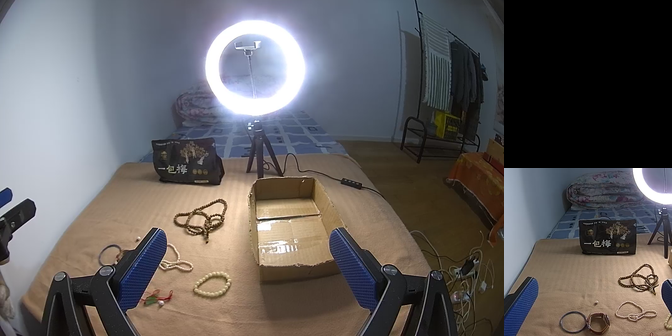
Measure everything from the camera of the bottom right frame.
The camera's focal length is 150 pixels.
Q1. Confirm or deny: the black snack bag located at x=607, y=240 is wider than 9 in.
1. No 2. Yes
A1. 1

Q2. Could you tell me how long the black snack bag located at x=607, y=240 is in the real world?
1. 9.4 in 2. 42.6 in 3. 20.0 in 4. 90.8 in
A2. 1

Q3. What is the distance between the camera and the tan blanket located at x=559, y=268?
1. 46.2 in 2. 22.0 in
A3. 2

